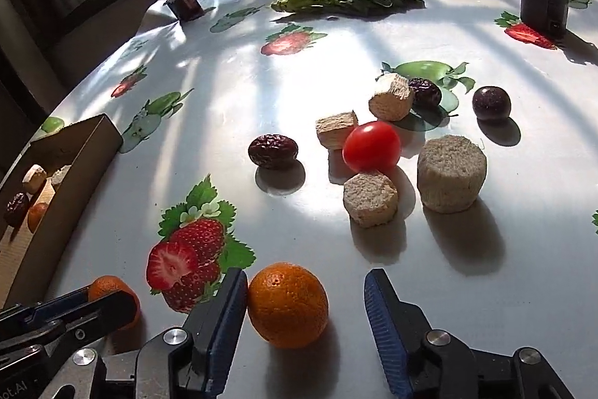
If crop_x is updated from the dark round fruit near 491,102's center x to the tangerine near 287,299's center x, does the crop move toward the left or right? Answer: left
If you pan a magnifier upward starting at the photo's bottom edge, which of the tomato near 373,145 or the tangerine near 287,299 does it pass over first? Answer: the tangerine
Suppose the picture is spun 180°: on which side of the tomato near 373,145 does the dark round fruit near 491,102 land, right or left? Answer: left
